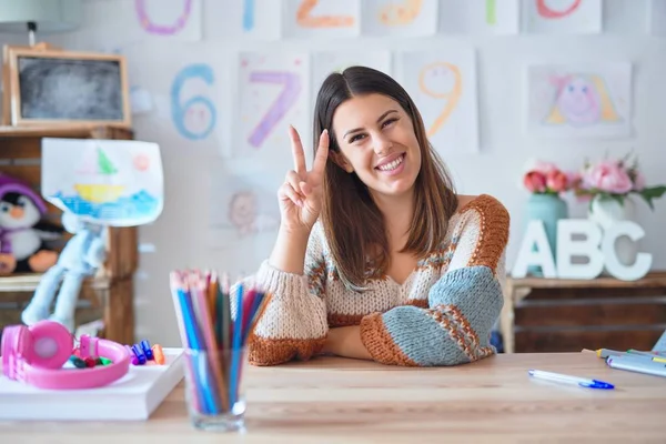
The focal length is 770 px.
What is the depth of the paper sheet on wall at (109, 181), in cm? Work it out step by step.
Endpoints: (40, 182), (163, 181)
Real size: about 38.1 cm
Size in the image = sqrt((163 - 40)^2 + (182 - 181)^2) = 123 px
Distance from the camera = focal length * real size / size in the image = 770 * 38.1 / 123 = 238.5 cm
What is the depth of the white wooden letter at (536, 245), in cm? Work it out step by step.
Endpoints: (542, 222), (542, 275)
Real size: about 16.8 cm
Size in the image = 275 - 222 = 53 px
Distance from the camera = focal length * real size / size in the image = 770 * 16.8 / 53 = 244.1 cm
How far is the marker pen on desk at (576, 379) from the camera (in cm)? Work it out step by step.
Endpoints: (528, 373), (614, 387)
Real size: about 11.7 cm
Size in the image = sqrt((614 - 528)^2 + (387 - 373)^2) = 87 px
Distance from the camera = focal length * real size / size in the image = 770 * 11.7 / 87 = 103.6 cm
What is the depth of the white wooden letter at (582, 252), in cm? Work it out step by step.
Endpoints: (579, 219), (579, 278)
Real size: about 18.8 cm
Size in the image = 278 - 219 = 59 px
Distance from the camera = focal length * real size / size in the image = 770 * 18.8 / 59 = 245.4 cm
